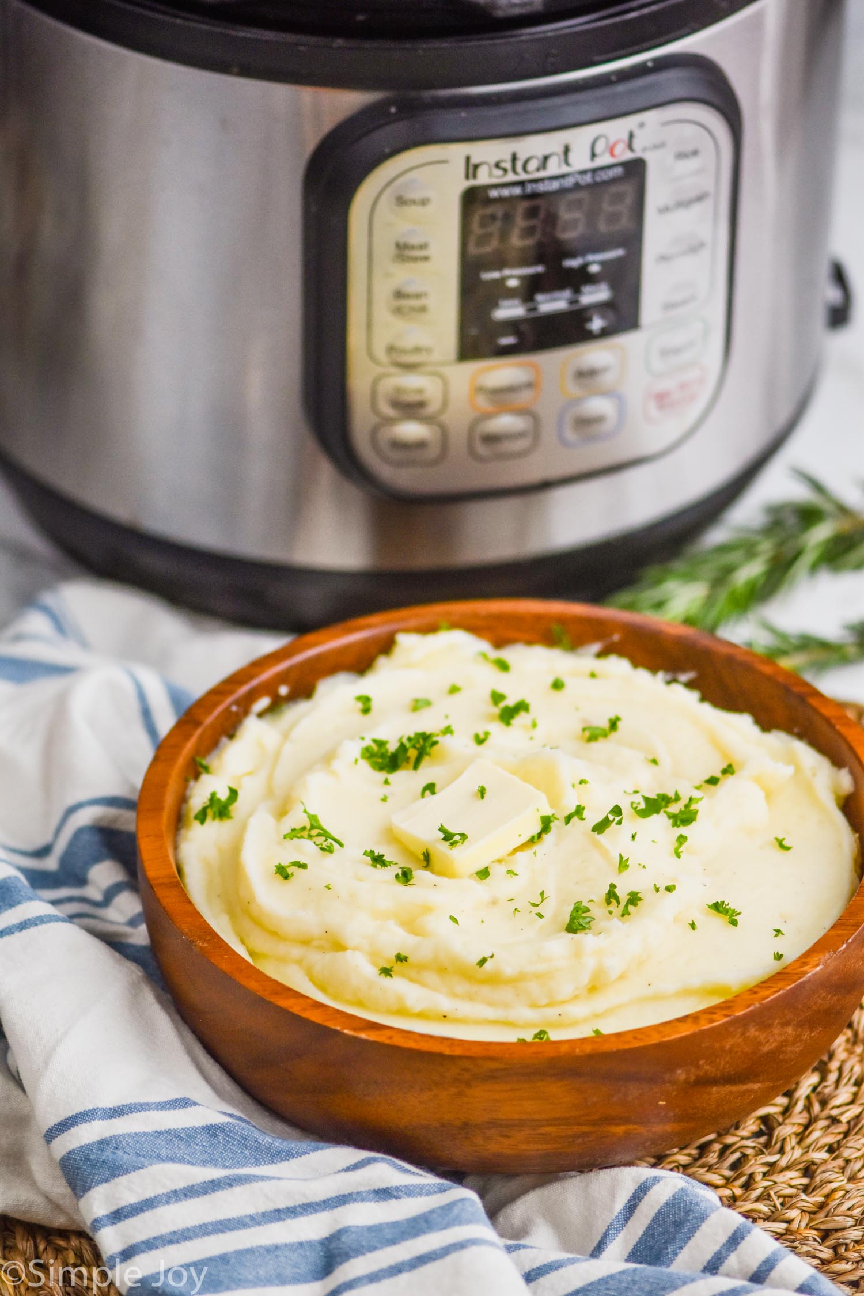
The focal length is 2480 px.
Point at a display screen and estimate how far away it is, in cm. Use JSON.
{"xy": [550, 260], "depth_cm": 73.3}
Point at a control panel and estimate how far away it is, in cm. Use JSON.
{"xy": [539, 301], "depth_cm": 73.9}
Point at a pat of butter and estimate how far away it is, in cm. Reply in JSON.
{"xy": [472, 819], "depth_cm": 62.5}
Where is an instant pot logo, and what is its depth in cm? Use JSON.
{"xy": [549, 158], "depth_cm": 71.4}
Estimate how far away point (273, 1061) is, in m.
0.604
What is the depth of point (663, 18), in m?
0.709
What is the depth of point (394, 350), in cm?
73.9
